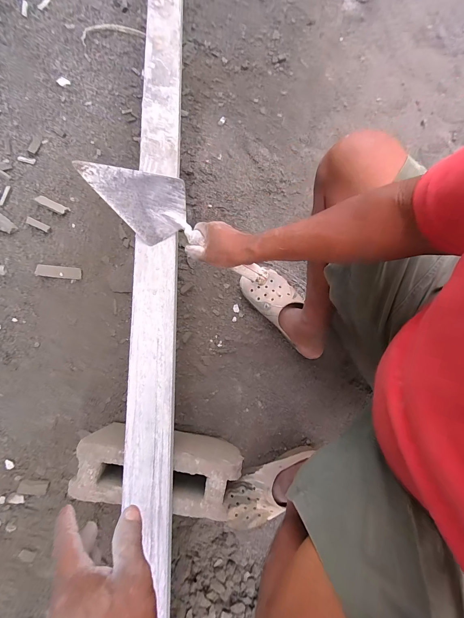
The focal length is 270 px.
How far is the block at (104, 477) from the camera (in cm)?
58.0
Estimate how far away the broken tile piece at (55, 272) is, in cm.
71.0
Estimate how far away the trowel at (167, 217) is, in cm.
50.8
